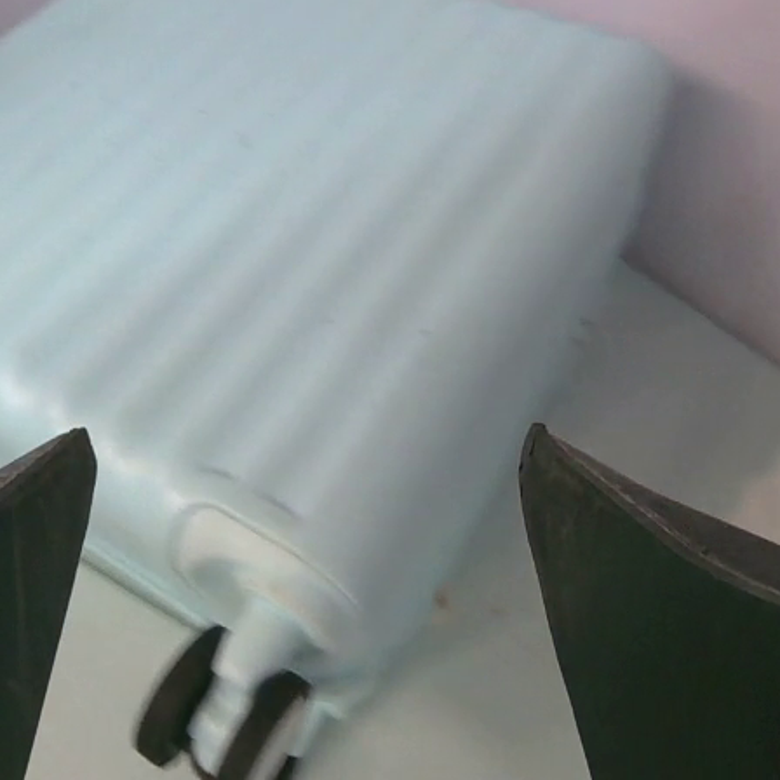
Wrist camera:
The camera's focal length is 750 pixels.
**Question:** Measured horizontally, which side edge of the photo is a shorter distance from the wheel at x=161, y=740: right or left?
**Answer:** left

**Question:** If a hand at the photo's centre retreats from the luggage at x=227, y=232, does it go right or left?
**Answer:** right

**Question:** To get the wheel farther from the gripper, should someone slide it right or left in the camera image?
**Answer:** left

